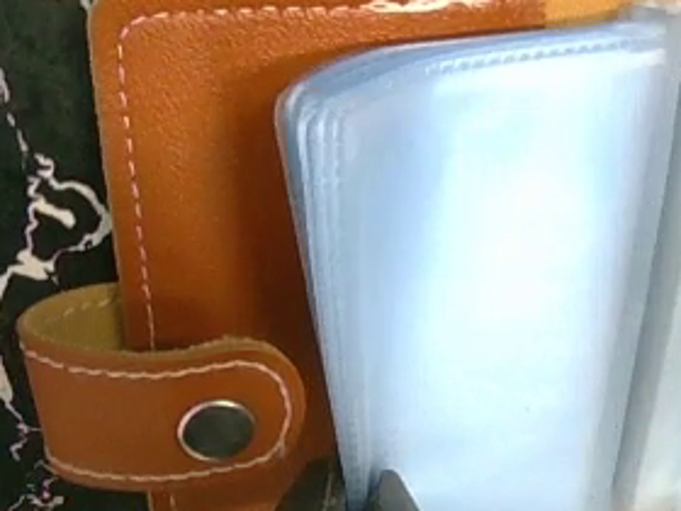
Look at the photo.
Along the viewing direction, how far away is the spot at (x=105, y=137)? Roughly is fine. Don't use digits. one hundred twenty-two millimetres
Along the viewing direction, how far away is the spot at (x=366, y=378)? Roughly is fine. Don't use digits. one hundred twenty-nine millimetres
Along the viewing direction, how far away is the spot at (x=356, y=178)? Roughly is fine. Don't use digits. one hundred fifteen millimetres
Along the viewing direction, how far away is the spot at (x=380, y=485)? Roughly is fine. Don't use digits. one hundred twenty-eight millimetres
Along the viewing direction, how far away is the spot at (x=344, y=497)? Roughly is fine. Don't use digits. one hundred twenty-seven millimetres
